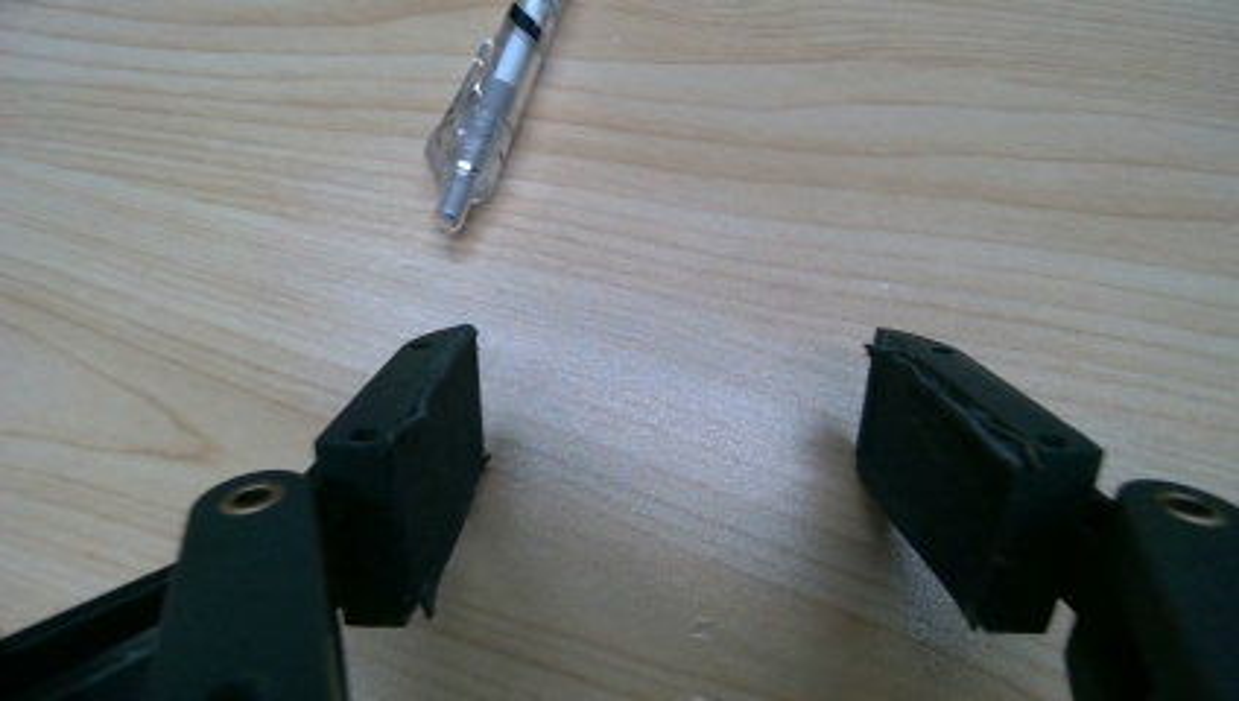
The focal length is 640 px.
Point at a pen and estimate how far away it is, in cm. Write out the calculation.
Pixel: (471, 138)
Endpoints: (456, 98), (516, 121)
Apparent size = √((516 − 456)² + (121 − 98)²) = 64 px
True size ≈ 1.4 cm
Distance = focal length × true size / apparent size = 640 × 1.4 / 64 = 14.0 cm
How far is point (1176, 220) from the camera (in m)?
0.131
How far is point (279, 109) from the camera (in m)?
0.147
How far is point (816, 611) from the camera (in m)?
0.095
